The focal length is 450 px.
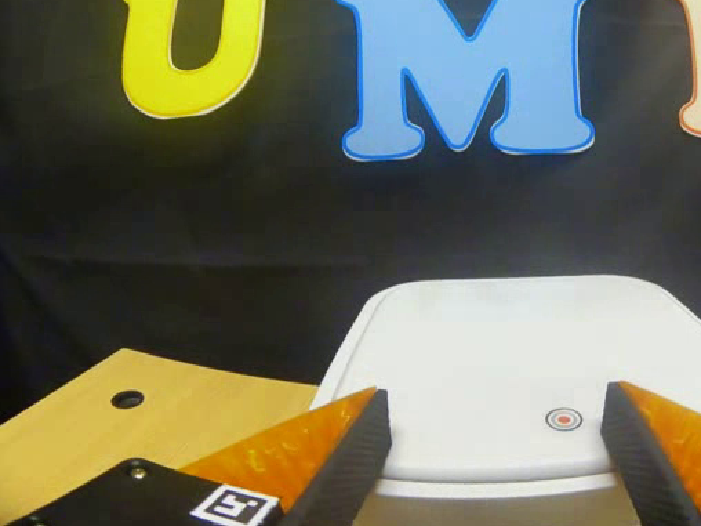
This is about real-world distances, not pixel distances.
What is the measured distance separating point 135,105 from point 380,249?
45.8 cm

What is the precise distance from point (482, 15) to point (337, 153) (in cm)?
28.1

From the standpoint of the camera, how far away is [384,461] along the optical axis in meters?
0.143

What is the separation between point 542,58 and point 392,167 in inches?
10.03

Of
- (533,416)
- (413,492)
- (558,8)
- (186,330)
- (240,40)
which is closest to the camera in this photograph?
(413,492)

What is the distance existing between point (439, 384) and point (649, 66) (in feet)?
1.778

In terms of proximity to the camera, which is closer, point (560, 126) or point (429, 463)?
point (429, 463)

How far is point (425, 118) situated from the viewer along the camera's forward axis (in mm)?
529

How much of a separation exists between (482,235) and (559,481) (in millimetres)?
475

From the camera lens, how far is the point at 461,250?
1.901 ft

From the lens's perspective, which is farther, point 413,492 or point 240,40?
point 240,40

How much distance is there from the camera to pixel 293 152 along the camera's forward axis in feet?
1.916

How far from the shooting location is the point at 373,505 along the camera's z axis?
0.448 ft

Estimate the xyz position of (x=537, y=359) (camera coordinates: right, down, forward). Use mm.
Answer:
(86, 55, 192)

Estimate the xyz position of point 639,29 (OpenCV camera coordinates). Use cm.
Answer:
(35.6, -35.0, 40.6)

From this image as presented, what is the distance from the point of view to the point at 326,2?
0.499 m

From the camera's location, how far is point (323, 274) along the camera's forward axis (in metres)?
0.639

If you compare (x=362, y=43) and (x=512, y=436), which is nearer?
(x=512, y=436)

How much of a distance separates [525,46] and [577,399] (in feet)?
1.634

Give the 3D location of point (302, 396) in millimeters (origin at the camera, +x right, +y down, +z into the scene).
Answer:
(-82, 222, 628)

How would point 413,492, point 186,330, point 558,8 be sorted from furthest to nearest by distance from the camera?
1. point 186,330
2. point 558,8
3. point 413,492

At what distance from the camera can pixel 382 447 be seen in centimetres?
14.5

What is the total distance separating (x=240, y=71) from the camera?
0.547m
